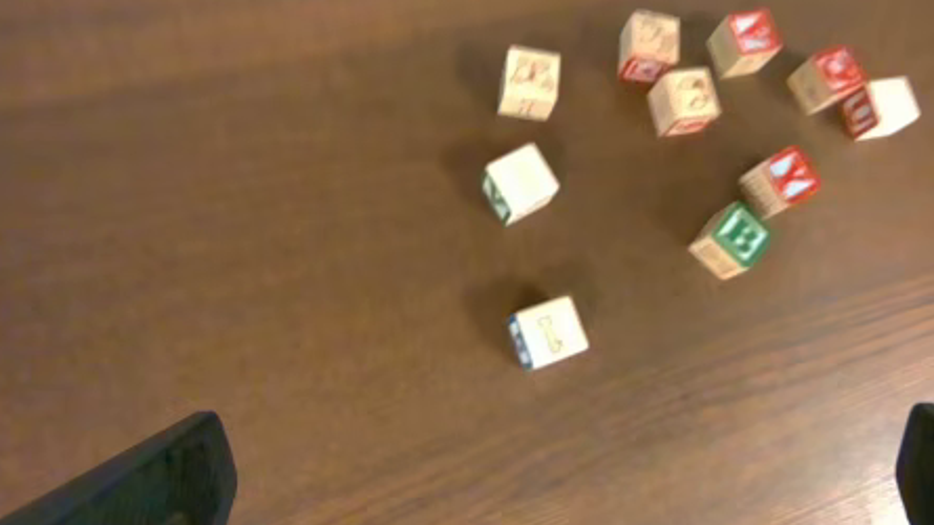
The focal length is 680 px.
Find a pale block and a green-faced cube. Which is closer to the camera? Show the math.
Pale block: at (548, 332), depth ≈ 35.5 cm
Green-faced cube: at (729, 246), depth ≈ 39.4 cm
Comparison: 35.5 < 39.4
Answer: pale block
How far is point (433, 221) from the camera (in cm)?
39.0
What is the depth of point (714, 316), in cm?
41.2
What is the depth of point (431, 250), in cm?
38.4
